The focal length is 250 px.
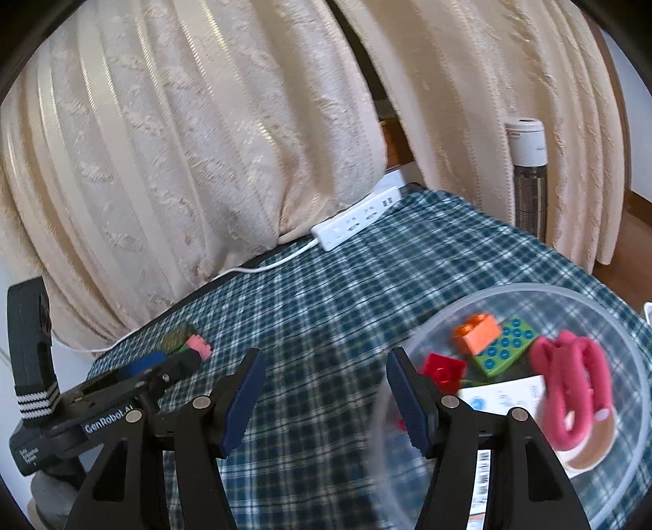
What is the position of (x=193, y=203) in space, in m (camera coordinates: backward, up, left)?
(-0.451, 0.175, 0.279)

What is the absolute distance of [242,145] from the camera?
0.375m

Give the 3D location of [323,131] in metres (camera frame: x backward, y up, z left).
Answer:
(-0.335, 0.241, 0.006)

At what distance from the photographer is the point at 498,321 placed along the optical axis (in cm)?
19.6

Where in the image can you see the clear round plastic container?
[632,349]

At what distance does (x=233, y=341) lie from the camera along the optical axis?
35.3 centimetres

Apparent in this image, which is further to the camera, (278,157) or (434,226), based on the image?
(278,157)

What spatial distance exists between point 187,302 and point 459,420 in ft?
2.045

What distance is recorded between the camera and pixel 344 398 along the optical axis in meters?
0.214

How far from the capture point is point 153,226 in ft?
1.497

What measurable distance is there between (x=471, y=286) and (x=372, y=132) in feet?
0.973

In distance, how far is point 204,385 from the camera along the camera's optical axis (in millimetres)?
302

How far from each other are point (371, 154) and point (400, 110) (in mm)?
155

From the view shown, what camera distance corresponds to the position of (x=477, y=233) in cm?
30.4

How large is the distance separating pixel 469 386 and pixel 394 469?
0.275 feet

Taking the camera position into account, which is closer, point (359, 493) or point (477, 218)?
point (359, 493)

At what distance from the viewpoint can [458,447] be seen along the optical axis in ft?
0.172

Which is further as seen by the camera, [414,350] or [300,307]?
[300,307]
